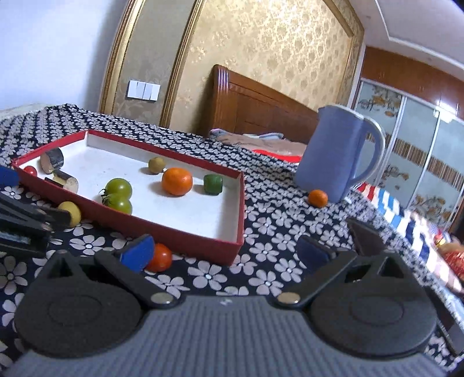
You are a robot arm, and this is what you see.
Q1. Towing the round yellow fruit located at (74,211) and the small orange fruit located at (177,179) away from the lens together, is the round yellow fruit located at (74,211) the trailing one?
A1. yes

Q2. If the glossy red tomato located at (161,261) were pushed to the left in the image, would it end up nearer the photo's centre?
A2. no

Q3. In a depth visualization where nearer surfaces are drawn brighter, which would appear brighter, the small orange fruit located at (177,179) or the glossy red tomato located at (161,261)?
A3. the glossy red tomato

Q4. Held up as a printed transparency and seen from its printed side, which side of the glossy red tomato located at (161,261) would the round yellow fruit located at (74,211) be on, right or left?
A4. left

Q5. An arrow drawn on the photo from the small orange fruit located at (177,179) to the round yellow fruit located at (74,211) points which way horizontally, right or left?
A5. left

